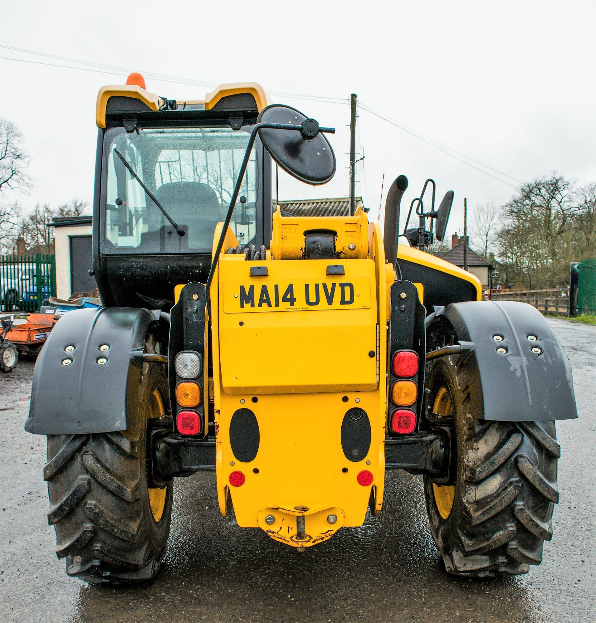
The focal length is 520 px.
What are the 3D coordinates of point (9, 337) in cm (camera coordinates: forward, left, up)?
(1034, 575, -52)

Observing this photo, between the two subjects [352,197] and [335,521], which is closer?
[335,521]

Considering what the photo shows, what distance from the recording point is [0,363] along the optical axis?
9.13m

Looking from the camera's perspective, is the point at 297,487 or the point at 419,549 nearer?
the point at 297,487

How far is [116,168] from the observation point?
329 centimetres

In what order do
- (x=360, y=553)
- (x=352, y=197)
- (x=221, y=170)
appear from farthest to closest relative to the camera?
(x=352, y=197)
(x=221, y=170)
(x=360, y=553)

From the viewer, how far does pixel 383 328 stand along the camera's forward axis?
7.14ft

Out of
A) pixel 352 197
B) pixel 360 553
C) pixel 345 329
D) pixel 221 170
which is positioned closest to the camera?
pixel 345 329

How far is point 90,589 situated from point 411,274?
277 centimetres

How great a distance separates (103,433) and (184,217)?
152cm

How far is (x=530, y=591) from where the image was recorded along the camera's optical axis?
247 cm

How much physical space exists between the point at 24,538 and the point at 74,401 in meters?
1.42

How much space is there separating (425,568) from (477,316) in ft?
4.34

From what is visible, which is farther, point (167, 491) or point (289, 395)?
point (167, 491)

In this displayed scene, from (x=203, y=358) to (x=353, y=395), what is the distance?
0.68 m

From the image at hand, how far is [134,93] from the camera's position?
3180 mm

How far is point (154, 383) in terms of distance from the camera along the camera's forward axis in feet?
8.75

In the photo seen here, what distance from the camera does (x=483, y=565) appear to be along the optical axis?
2.36m

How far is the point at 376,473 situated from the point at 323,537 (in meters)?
0.36

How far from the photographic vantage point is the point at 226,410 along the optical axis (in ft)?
7.28

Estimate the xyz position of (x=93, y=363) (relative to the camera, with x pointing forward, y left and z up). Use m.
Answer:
(2.32, 0.91, -0.23)

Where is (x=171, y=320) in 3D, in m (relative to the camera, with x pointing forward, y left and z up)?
(2.33, 0.57, -0.04)

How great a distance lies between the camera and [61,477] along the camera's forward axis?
2.29m
